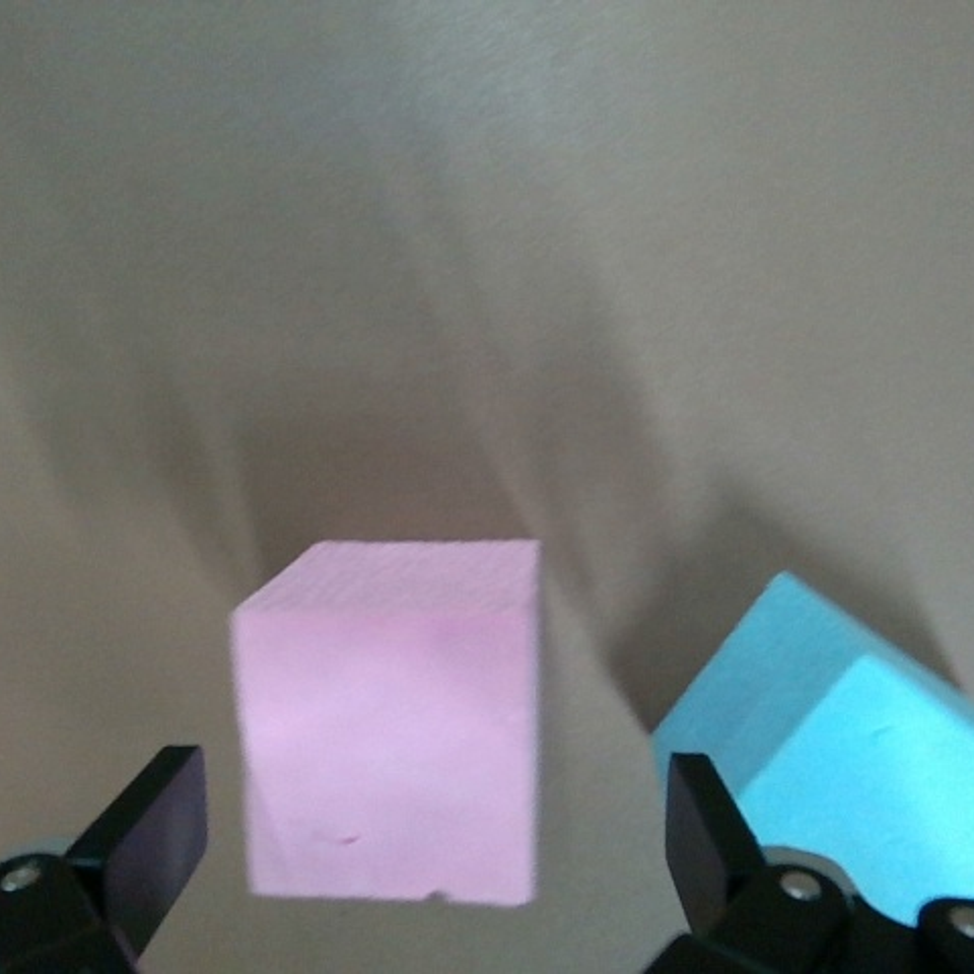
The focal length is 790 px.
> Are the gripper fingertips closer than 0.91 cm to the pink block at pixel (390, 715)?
no
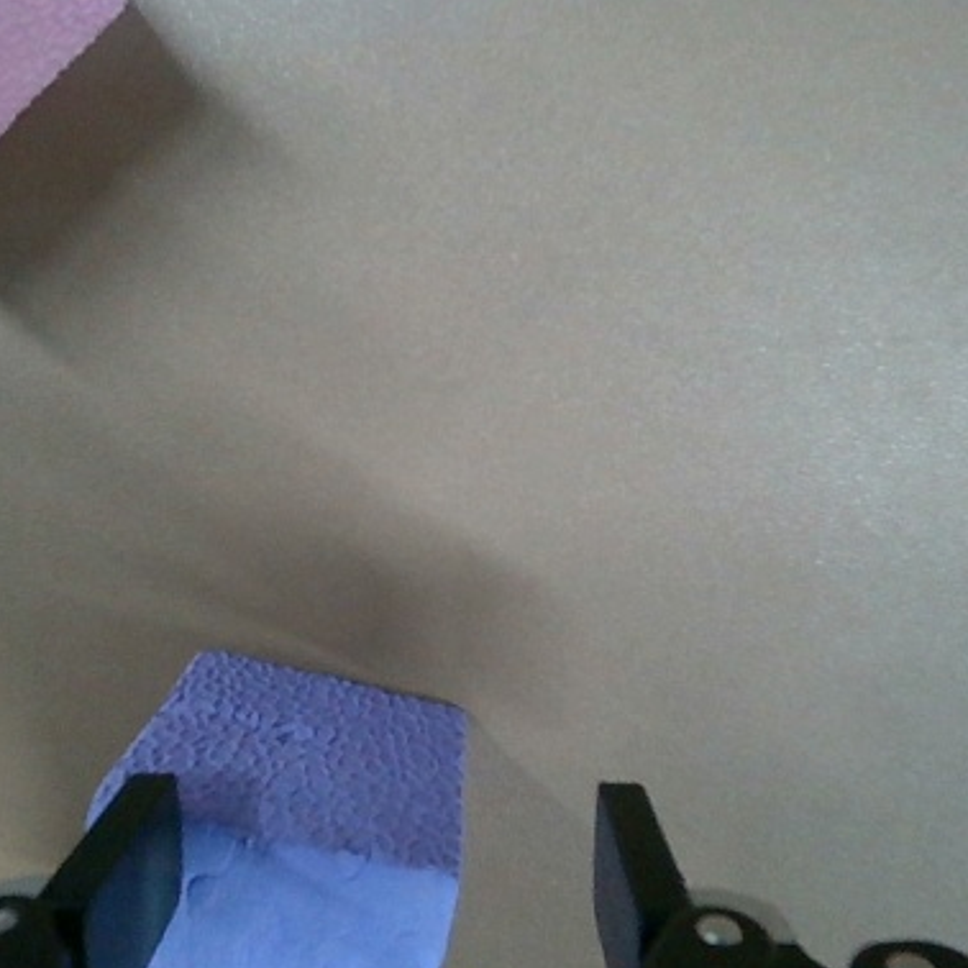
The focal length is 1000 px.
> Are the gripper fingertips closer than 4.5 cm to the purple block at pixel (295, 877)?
yes
